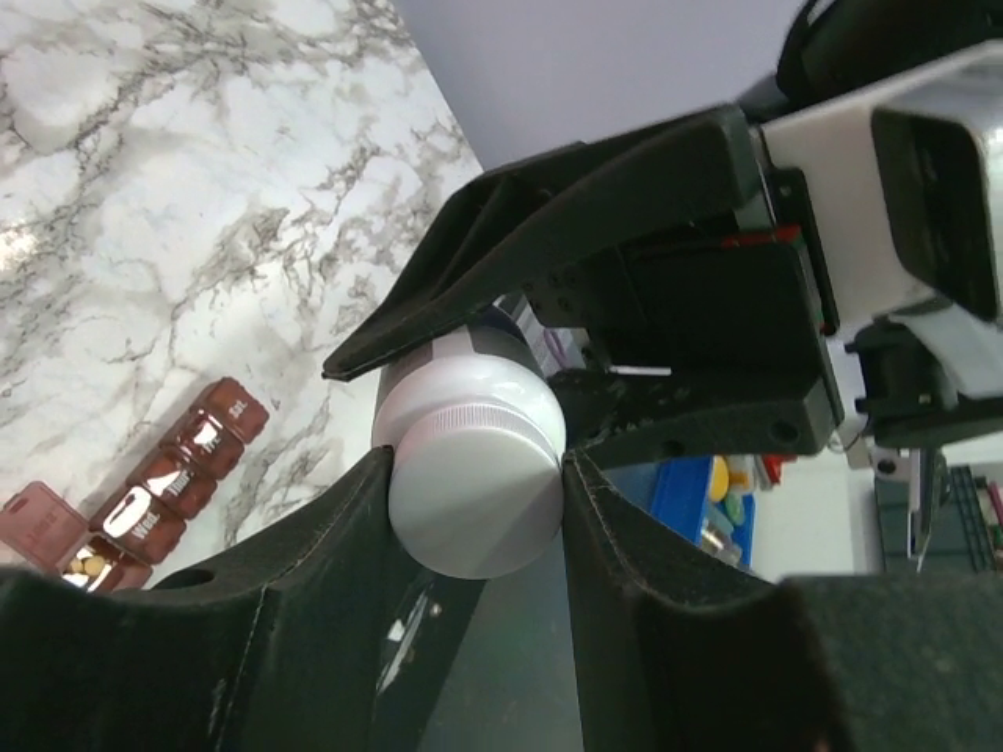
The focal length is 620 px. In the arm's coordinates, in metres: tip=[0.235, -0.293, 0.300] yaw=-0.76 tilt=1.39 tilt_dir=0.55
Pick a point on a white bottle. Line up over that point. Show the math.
White bottle: pixel (467, 411)
Spot straight below the gripper: (52, 541)
Error right in the picture: about -0.018 m (measured in the arm's xy plane; from this camera angle, the point appears right of the landing spot)
Error up in the picture: about 0.005 m
Picture right, in the arm's axes = (cos(yaw), sin(yaw)) = (cos(-0.76), sin(-0.76)) = (0.725, -0.689)
Picture up, in the arm's axes = (-sin(yaw), cos(yaw)) = (0.689, 0.725)
Move = error right * picture right + error up * picture up = -0.018 * (0.725, -0.689) + 0.005 * (0.689, 0.725) = (-0.010, 0.016) m
Target = tip + move = (0.235, -0.293) + (-0.010, 0.016) = (0.225, -0.277) m
Distance to move = sqrt((-0.010)^2 + 0.016^2) = 0.019 m
Lined up before the move (within 0.02 m)? 0.019 < 0.02, so yes
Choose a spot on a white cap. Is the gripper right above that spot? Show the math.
White cap: pixel (475, 486)
Spot straight below the gripper: (52, 541)
Error right in the picture: about -0.014 m (measured in the arm's xy plane; from this camera angle, the point appears right of the landing spot)
Error up in the picture: about -0.010 m (measured in the arm's xy plane; from this camera angle, the point appears above the landing spot)
Picture right, in the arm's axes = (cos(yaw), sin(yaw)) = (cos(-0.76), sin(-0.76)) = (0.725, -0.689)
Picture up, in the arm's axes = (-sin(yaw), cos(yaw)) = (0.689, 0.725)
Move = error right * picture right + error up * picture up = -0.014 * (0.725, -0.689) + (-0.010) * (0.689, 0.725) = (-0.017, 0.002) m
Target = tip + move = (0.235, -0.293) + (-0.017, 0.002) = (0.218, -0.291) m
Distance to move = sqrt((-0.017)^2 + 0.002^2) = 0.017 m
Lined up (within 0.02 m)? 0.017 < 0.02, so yes
